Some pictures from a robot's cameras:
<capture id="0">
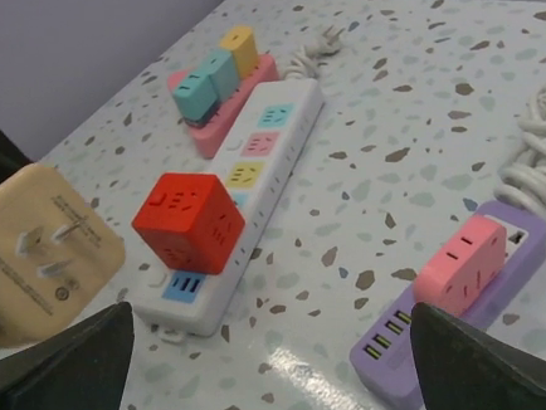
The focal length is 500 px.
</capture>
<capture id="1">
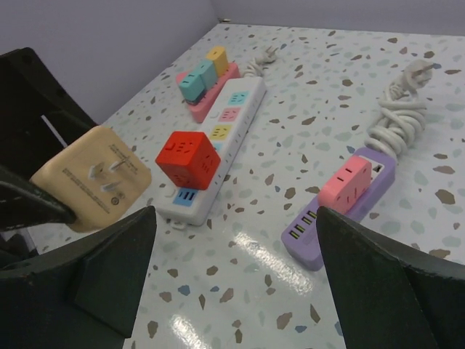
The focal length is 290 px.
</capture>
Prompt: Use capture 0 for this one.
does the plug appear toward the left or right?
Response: left

